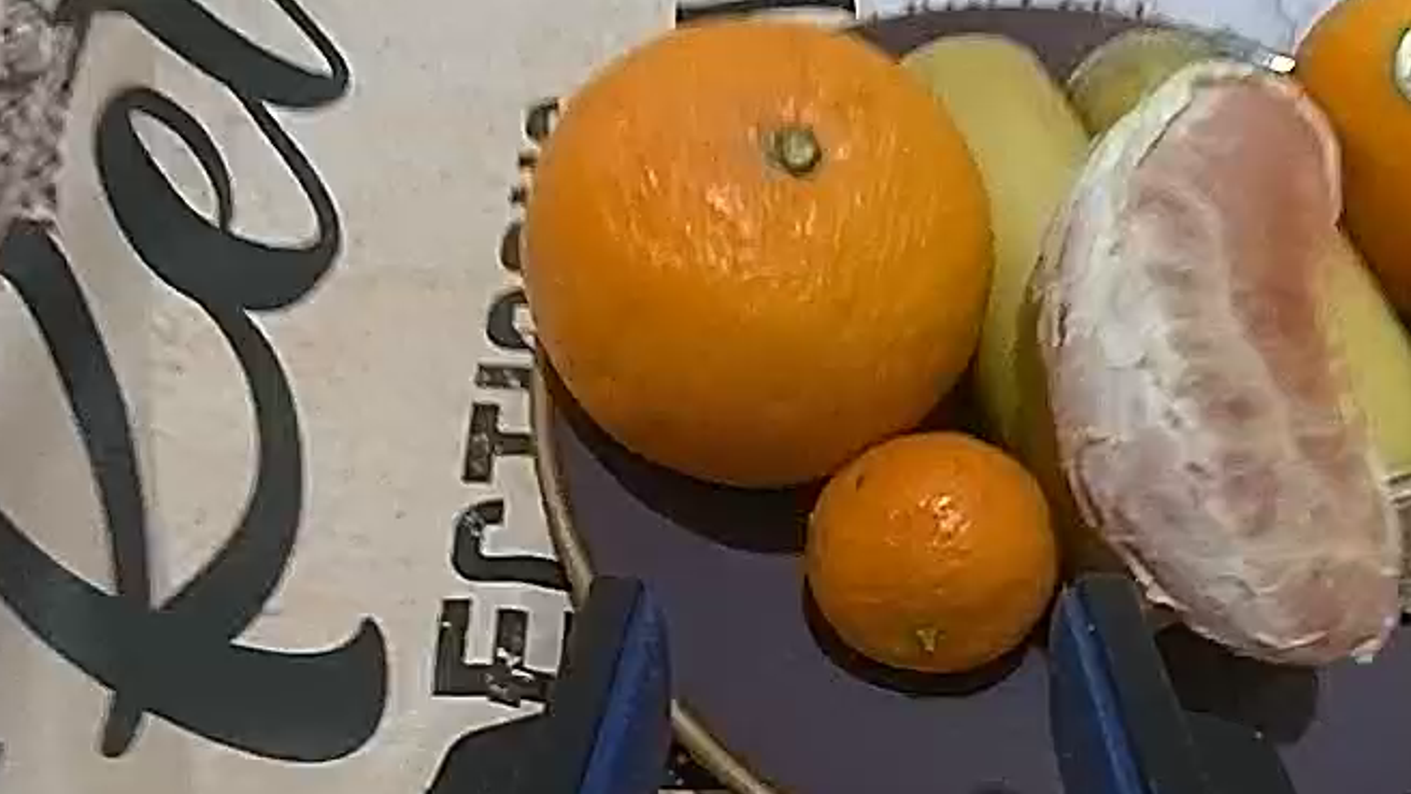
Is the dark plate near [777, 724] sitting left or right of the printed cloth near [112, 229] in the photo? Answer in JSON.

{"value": "right"}

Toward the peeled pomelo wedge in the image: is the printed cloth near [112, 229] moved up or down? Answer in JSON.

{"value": "down"}

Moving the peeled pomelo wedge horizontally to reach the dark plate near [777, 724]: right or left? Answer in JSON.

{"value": "left"}

